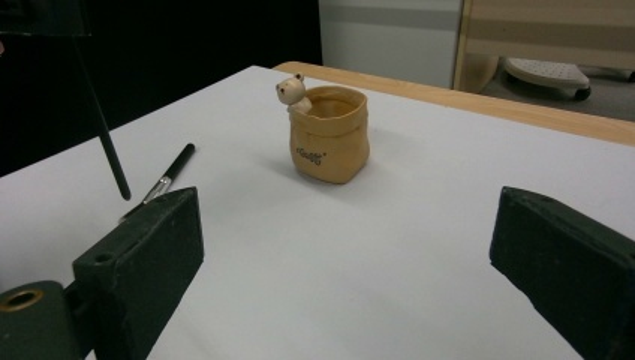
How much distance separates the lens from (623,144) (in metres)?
0.329

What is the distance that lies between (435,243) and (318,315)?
0.110 metres

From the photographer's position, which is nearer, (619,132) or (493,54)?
(619,132)

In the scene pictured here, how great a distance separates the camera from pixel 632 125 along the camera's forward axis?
382 mm

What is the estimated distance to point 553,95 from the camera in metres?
1.619

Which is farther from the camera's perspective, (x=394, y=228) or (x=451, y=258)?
(x=394, y=228)

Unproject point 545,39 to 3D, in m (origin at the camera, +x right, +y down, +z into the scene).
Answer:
(0.847, -0.516, 1.192)

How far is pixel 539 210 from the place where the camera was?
79 millimetres

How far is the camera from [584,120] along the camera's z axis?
0.402 metres

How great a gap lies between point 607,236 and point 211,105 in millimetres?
537

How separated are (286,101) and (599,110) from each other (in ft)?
5.808

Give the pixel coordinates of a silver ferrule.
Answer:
(159,188)

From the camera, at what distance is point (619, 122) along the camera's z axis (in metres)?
0.390

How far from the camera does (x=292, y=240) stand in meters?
0.283

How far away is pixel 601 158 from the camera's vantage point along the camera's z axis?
0.317m

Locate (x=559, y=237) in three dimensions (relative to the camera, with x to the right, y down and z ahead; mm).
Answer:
(55, 13, 73)

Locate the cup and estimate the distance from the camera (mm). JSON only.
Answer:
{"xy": [330, 135], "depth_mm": 298}

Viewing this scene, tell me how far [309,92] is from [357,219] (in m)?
0.142

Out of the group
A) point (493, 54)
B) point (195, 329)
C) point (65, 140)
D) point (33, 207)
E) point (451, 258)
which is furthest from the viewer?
point (493, 54)
